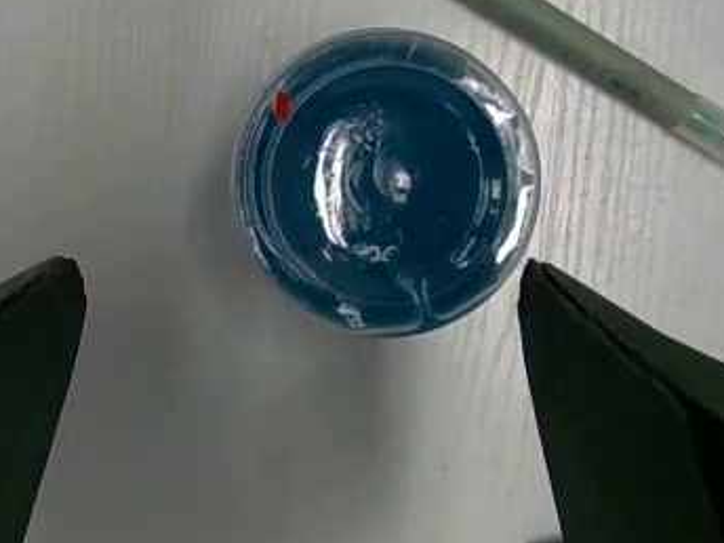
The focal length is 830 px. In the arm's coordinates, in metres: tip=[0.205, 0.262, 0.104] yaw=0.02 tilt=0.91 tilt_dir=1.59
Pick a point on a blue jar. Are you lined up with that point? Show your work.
Blue jar: at (386, 156)
Spot straight below the gripper: (302, 272)
Error right in the picture ~ 0.016 m
Error up in the picture ~ 0.024 m
Picture right, in the arm's axes = (cos(yaw), sin(yaw)) = (cos(0.02), sin(0.02)) = (1.000, 0.020)
Picture up, in the arm's axes = (-sin(yaw), cos(yaw)) = (-0.020, 1.000)
Move = error right * picture right + error up * picture up = 0.016 * (1.000, 0.020) + 0.024 * (-0.020, 1.000) = (0.016, 0.024) m
Target = tip + move = (0.205, 0.262) + (0.016, 0.024) = (0.221, 0.286) m
Distance to move = sqrt(0.016**2 + 0.024**2) = 0.029 m
Lined up (within 0.02 m)? 0.029 >= 0.02, so no
